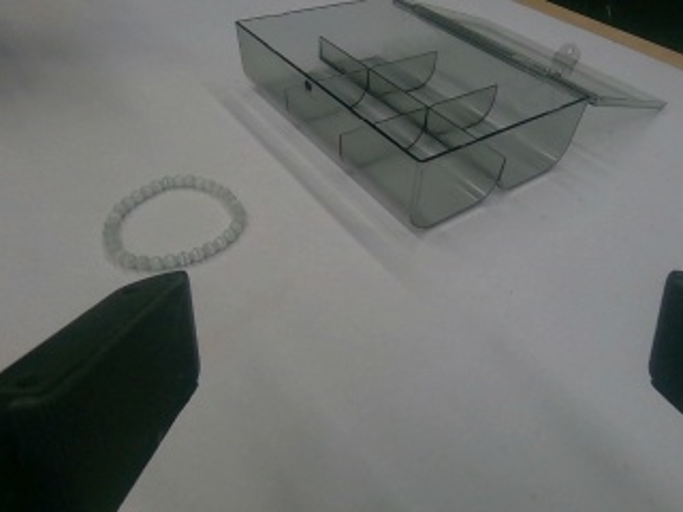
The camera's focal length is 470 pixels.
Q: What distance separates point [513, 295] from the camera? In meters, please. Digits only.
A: 0.201
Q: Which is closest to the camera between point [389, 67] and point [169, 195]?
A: point [169, 195]
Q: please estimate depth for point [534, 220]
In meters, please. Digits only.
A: 0.237
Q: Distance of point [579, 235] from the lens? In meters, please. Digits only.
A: 0.230
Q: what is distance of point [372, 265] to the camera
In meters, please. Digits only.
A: 0.212
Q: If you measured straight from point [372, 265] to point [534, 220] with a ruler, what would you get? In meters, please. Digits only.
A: 0.093
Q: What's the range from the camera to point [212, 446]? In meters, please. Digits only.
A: 0.153
